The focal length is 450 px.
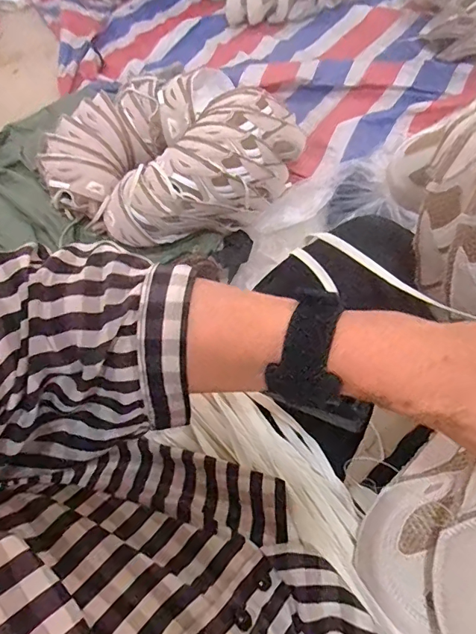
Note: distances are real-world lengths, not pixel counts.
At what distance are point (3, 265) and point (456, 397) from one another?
21.8 cm

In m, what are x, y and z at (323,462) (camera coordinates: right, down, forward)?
(0.071, 0.121, 0.376)

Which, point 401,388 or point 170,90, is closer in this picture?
point 401,388

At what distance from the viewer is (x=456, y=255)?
1.008ft

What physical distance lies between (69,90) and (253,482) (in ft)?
4.230

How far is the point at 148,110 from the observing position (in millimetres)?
961

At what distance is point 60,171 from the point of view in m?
0.883

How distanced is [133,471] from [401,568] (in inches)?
7.43

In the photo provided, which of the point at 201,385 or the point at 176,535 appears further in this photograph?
the point at 176,535

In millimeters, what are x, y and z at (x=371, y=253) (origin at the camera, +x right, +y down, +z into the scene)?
(126, -60, 429)

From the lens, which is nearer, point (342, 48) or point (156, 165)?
point (156, 165)

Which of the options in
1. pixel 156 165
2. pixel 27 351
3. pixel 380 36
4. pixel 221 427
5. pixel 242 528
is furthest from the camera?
pixel 380 36

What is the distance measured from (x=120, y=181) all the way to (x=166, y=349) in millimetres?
779

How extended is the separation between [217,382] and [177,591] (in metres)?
0.106

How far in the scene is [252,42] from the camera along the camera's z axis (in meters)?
1.265

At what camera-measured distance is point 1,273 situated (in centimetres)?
22.5

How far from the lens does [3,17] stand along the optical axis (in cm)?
146.2

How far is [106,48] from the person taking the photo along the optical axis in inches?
50.92

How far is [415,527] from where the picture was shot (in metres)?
0.263

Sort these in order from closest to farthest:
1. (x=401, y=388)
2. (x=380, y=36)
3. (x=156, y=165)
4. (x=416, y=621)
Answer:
(x=401, y=388) → (x=416, y=621) → (x=156, y=165) → (x=380, y=36)

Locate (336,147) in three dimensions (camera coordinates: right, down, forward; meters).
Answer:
(0.231, -0.400, 1.067)

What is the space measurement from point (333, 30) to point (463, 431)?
53.83 inches

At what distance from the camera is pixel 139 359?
0.226m
